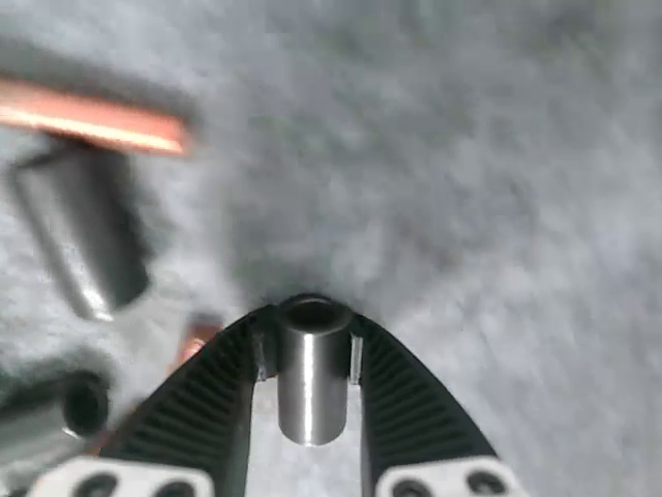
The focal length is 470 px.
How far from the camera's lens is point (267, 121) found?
9.2cm

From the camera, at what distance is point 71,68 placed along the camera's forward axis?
8.6 centimetres

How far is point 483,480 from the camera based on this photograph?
0.075 meters

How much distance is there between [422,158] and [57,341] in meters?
0.101

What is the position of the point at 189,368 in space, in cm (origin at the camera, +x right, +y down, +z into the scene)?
(-3.2, 2.6, 10.0)

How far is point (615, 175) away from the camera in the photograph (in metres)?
0.099

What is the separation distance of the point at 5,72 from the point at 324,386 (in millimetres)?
92

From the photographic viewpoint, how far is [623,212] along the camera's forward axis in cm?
10.4

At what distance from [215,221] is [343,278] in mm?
32

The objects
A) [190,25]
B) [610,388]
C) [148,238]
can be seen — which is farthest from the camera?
[610,388]

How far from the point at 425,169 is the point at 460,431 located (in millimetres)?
52

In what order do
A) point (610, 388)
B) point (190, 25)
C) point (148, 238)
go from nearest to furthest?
1. point (190, 25)
2. point (148, 238)
3. point (610, 388)

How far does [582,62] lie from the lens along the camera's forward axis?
0.287 feet

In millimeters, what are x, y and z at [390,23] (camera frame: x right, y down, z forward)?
(9, -40, 83)

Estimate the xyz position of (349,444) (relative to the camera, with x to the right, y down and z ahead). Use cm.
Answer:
(0.3, 6.0, 14.4)

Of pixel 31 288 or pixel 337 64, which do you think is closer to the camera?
pixel 337 64

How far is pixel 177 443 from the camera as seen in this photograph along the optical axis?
83 millimetres

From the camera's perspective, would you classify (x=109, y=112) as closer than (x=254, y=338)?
Yes

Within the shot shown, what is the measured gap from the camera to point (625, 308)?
119mm

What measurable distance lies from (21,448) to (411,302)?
4.16 inches

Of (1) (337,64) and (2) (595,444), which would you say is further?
(2) (595,444)

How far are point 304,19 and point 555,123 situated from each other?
5.3 cm

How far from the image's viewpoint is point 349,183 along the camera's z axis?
99 mm
